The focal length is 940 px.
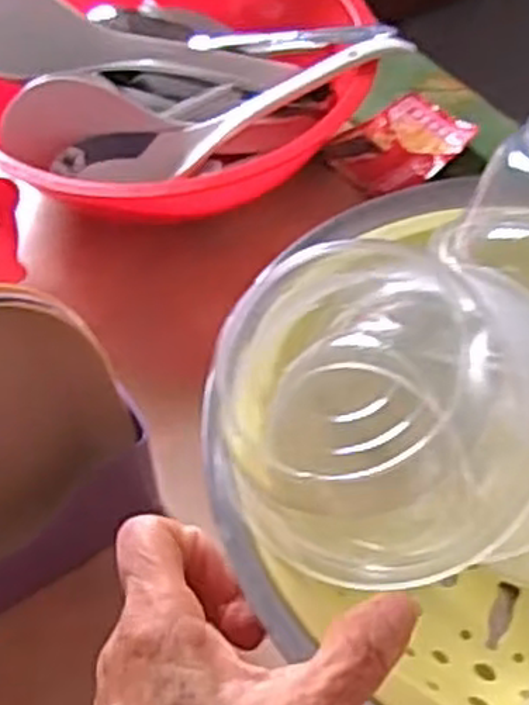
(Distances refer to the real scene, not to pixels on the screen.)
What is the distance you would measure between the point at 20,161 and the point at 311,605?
31.4 centimetres

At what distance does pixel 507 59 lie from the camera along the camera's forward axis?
1842mm

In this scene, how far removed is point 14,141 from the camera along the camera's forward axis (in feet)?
1.717

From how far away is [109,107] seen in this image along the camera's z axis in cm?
54.2

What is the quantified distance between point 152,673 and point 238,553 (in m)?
0.069

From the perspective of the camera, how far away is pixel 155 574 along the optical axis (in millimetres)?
288

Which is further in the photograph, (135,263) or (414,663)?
(135,263)

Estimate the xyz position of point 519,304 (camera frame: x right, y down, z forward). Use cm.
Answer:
(9.2, -1.7, 34.0)

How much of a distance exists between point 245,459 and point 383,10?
1.310 meters

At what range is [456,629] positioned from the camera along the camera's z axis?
0.374m

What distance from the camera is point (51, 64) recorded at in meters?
0.572

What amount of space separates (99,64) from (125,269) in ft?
0.417

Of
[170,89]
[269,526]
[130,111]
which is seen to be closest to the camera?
[269,526]

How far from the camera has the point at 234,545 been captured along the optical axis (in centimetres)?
33.1

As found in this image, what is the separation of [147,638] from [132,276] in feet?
1.070

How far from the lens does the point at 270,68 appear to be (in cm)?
55.3

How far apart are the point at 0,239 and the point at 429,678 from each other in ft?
1.045

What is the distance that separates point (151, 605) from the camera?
0.913 ft

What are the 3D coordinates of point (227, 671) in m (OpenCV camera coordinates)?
(-0.011, 0.091, 0.271)

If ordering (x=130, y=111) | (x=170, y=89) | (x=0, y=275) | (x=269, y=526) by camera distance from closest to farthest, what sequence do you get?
(x=269, y=526) → (x=0, y=275) → (x=130, y=111) → (x=170, y=89)

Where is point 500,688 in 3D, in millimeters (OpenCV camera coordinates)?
(88, 125, 353)

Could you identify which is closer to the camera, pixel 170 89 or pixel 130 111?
pixel 130 111
